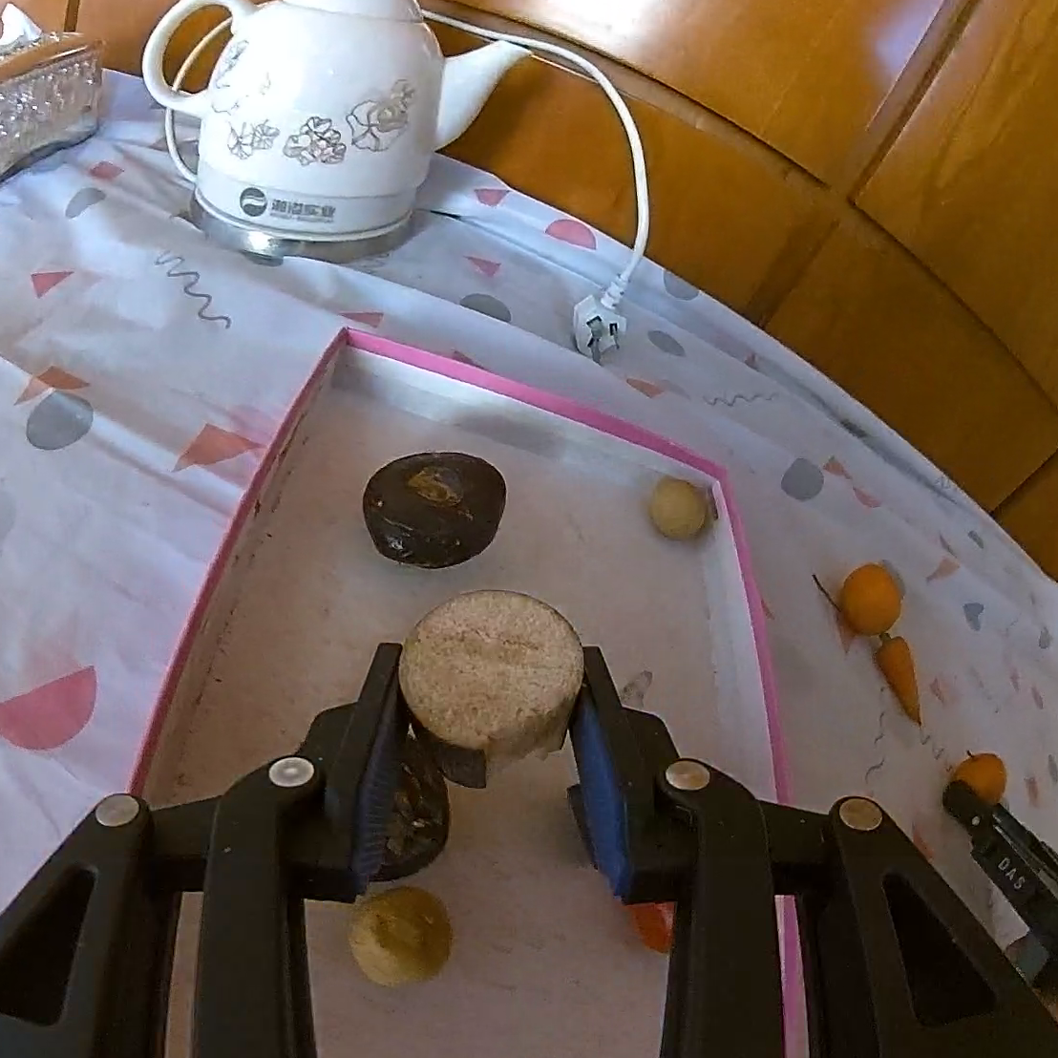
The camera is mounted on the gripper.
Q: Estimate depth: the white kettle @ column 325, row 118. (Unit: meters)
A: 0.245 m
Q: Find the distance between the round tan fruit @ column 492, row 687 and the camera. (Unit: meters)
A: 0.099 m
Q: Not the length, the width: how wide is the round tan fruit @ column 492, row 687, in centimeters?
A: 3.3 cm
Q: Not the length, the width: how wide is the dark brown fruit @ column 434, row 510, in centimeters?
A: 4.6 cm
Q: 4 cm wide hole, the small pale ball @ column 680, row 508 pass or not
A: yes
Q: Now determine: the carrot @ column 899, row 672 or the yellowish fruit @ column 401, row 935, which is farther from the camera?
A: the carrot
